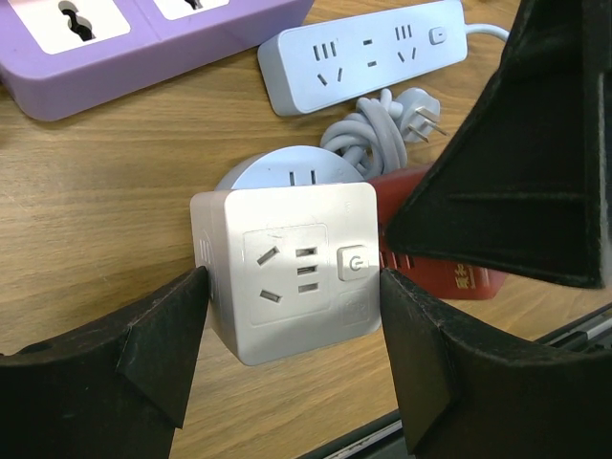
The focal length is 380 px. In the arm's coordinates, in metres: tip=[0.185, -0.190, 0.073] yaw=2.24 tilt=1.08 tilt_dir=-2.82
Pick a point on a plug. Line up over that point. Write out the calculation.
Plug: pixel (288, 253)
Going straight down, the gripper lands at: (293, 275)
Error right in the picture ≈ -0.014 m
Error up in the picture ≈ 0.007 m
Picture right, in the arm's axes = (cos(yaw), sin(yaw)) = (cos(2.24), sin(2.24)) = (-0.620, 0.784)
Picture up, in the arm's axes = (-sin(yaw), cos(yaw)) = (-0.784, -0.620)
Move = error right × picture right + error up × picture up = -0.014 × (-0.620, 0.784) + 0.007 × (-0.784, -0.620) = (0.003, -0.015) m
Goal = tip + move = (0.185, -0.190) + (0.003, -0.015) = (0.188, -0.205) m
Distance to move = √(0.003² + (-0.015)²) = 0.015 m
Lined up before moving (within 0.02 m)? 0.015 < 0.02, so yes
